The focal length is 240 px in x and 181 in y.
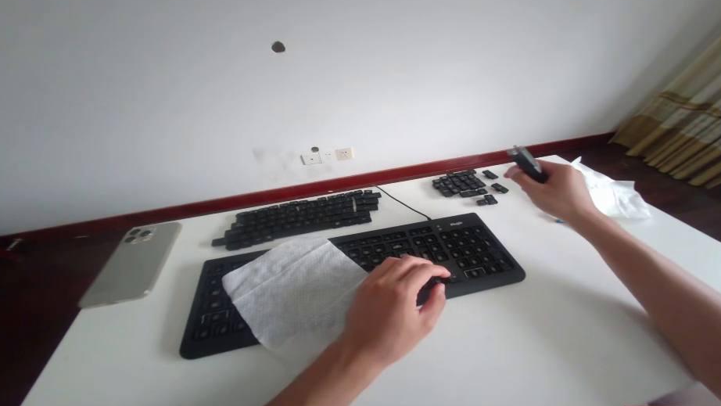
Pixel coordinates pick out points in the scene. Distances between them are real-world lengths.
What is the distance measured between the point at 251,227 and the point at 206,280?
0.116 meters

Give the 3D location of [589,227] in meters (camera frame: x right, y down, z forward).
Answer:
(0.280, 0.040, 0.275)

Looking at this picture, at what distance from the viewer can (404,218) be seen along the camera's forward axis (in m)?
0.416

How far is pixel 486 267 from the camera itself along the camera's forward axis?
328 mm

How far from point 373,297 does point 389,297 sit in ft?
0.063

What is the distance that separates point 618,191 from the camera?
0.424m

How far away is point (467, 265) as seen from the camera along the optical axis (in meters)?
0.334

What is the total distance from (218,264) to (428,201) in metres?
0.360

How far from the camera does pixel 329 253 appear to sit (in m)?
0.362

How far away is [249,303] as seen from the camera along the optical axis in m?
0.321

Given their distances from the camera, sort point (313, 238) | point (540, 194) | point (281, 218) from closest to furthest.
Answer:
point (540, 194) → point (313, 238) → point (281, 218)

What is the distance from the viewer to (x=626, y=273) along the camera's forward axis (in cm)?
25.8

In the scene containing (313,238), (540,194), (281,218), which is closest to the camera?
(540,194)

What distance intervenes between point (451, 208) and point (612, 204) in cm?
29.4

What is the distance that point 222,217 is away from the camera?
0.461 m

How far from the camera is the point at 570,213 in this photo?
0.285m

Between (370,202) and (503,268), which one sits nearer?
(503,268)

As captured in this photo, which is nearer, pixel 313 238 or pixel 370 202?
pixel 313 238

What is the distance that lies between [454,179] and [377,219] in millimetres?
204

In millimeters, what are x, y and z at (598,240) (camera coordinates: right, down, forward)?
(289, 60, 272)

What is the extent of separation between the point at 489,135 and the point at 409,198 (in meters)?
1.146

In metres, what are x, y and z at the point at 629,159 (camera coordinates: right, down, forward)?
(1.984, -0.423, 1.593)
